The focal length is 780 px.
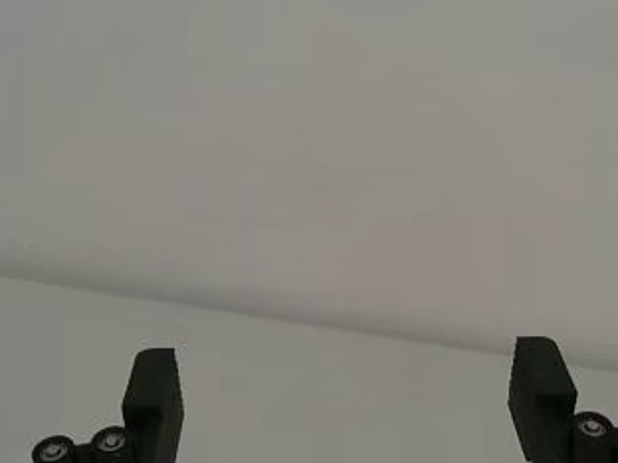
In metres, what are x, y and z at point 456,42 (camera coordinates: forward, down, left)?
(0.371, -0.089, -0.070)

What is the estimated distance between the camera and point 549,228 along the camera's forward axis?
0.400 metres

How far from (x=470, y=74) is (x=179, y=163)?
0.555ft

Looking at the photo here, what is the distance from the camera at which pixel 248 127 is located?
16.58 inches

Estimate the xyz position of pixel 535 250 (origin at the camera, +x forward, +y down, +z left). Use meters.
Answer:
(0.408, 0.010, -0.119)

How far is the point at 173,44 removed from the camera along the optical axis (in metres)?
0.411

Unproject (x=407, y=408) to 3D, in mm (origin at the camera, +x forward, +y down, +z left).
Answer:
(359, 83, -46)

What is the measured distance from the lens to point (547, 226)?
1.311 feet

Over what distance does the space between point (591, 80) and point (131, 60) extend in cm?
23.4

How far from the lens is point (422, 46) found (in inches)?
14.80

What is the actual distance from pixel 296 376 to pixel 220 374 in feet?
0.119

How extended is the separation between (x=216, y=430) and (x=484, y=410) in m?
0.125

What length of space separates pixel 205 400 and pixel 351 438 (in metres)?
0.070

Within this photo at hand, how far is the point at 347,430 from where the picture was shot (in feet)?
1.125

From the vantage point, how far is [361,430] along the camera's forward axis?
34.3 centimetres

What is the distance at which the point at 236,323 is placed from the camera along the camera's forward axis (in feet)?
1.358

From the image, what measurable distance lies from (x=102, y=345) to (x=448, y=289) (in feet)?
0.616

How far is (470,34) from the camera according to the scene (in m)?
0.367
